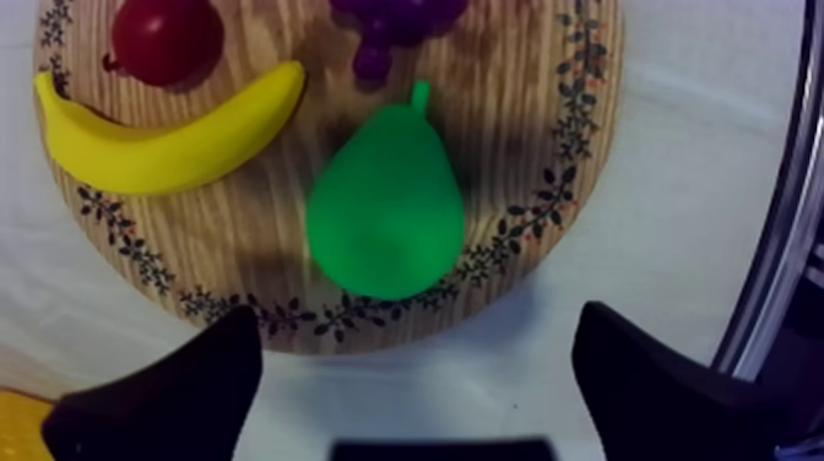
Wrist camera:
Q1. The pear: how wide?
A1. 6.9 centimeters

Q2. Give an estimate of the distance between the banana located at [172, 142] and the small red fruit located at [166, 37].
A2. 5.1 centimeters

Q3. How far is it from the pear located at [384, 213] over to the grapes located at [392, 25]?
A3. 7.9 centimeters

